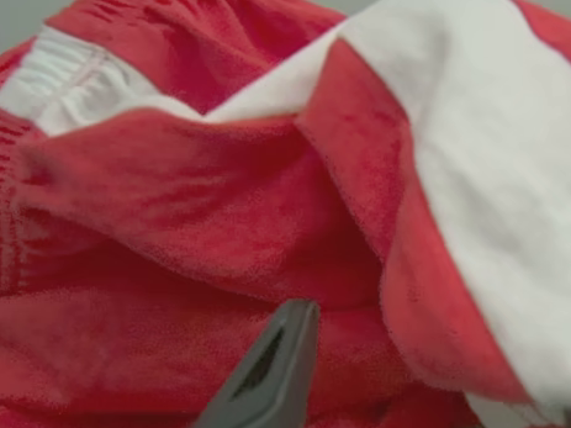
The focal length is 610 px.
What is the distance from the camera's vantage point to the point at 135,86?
158mm

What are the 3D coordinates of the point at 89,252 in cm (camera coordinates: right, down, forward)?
(-4.2, 0.9, 14.6)

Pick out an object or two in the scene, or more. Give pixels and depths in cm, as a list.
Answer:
- clothing (345, 283): 13.6 cm

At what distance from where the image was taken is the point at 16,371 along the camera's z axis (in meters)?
0.152

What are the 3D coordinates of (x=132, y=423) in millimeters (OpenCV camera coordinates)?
(-37, 52, 156)

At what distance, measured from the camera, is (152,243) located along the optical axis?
130mm

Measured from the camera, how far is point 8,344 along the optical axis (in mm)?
154

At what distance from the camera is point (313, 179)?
0.128m

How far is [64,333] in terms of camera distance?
0.488 ft

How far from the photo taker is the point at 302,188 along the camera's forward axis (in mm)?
129

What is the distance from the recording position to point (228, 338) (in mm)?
142
